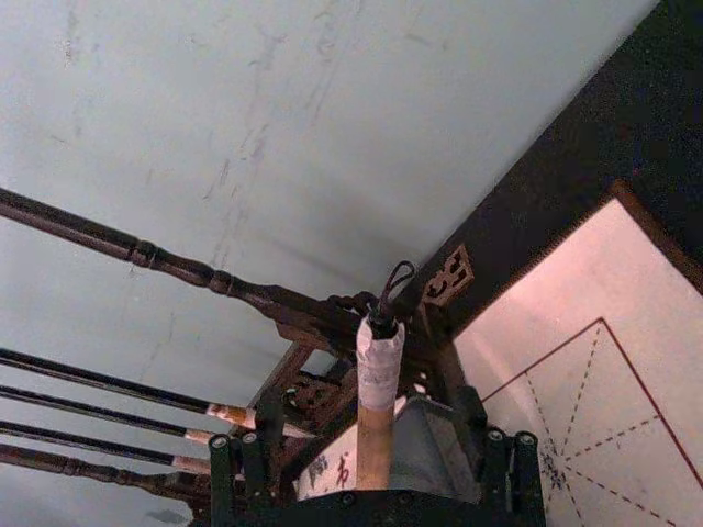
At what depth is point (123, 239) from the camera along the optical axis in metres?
0.212

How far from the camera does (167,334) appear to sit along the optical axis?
43.7 centimetres

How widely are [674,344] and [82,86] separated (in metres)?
0.345

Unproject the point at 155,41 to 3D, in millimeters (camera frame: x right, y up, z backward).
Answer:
(-115, 132, -254)

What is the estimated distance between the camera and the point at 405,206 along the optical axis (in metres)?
0.342

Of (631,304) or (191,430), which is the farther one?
(191,430)

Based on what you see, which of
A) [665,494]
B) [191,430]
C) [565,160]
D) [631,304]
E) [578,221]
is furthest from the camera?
[191,430]

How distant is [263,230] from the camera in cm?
35.2

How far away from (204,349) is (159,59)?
11.55 inches

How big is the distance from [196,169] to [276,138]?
64 millimetres

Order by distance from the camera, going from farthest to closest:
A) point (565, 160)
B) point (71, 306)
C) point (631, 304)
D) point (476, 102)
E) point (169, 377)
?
1. point (169, 377)
2. point (71, 306)
3. point (476, 102)
4. point (565, 160)
5. point (631, 304)

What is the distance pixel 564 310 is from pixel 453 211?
0.460 ft

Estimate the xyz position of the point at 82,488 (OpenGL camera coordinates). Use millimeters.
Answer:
(-427, -360, -688)

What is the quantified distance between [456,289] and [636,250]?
130 mm

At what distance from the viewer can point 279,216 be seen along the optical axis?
1.130ft

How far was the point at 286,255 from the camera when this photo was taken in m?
0.372

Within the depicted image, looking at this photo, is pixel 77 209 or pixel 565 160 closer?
pixel 565 160

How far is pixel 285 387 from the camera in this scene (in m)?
0.288

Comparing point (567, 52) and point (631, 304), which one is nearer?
point (631, 304)

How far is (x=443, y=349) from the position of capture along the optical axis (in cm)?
28.7

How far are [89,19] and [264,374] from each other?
0.368 m

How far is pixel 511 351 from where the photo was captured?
0.250m

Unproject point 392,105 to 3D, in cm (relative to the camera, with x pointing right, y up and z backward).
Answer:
(2.9, 10.5, -28.7)
